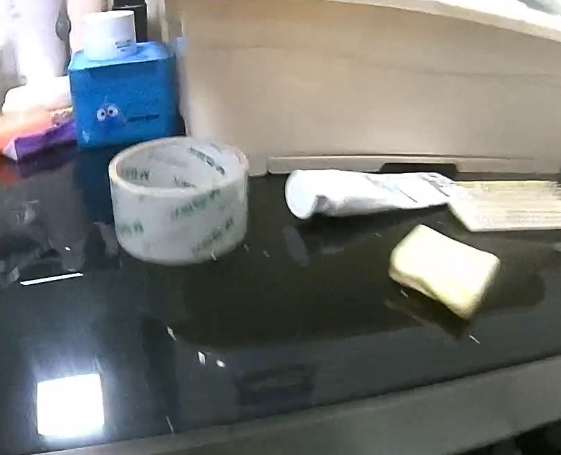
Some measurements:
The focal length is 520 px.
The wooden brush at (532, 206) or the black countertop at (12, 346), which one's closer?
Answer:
black countertop
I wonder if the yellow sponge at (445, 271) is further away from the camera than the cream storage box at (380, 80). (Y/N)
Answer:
N
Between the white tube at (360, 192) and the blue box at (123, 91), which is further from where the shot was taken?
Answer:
blue box
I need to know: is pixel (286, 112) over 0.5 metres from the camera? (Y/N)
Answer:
N
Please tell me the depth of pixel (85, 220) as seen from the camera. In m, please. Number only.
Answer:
0.332
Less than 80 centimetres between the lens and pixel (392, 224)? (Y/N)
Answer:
Y
